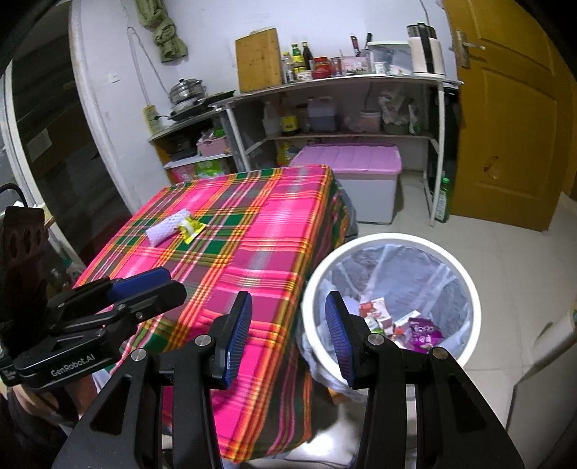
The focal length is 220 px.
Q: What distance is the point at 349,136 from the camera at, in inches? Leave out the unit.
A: 42.6
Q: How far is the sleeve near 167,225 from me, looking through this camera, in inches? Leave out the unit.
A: 16.1
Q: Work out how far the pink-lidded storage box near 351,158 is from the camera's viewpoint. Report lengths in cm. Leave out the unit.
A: 96.4
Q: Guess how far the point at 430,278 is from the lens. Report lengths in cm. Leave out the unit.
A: 29.8
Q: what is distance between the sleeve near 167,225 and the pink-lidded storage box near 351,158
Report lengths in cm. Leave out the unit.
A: 86.0
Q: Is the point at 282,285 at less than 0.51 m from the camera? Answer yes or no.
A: yes
